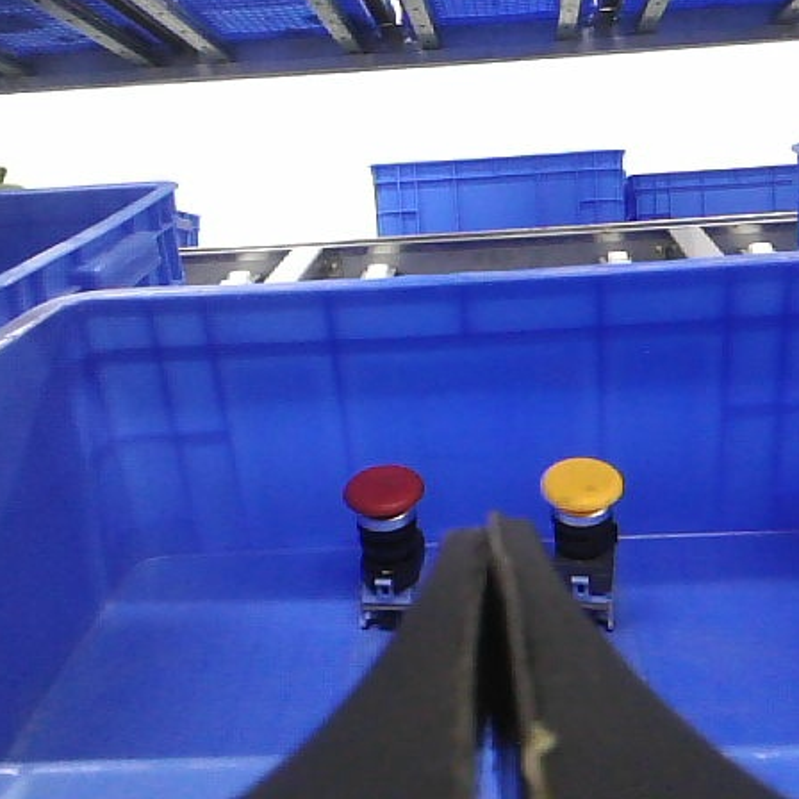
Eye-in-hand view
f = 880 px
width of the red button = 39 mm.
the red button z distance from camera = 421 mm.
